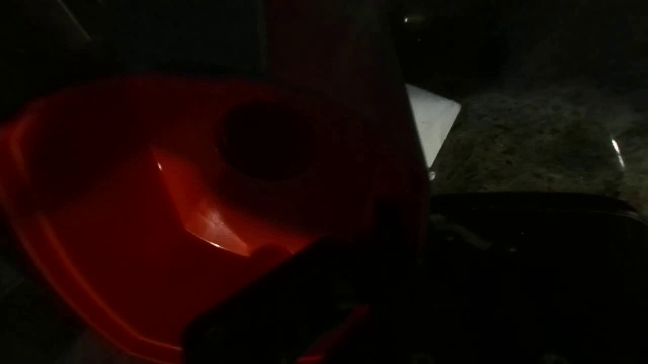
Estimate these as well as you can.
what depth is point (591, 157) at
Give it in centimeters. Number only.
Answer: 36.4
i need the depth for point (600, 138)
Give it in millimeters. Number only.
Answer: 349
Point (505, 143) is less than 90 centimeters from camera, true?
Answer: yes
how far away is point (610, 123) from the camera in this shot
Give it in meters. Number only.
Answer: 0.337
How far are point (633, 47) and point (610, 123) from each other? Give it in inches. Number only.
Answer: 2.7
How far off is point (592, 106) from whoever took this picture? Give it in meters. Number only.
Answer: 0.333
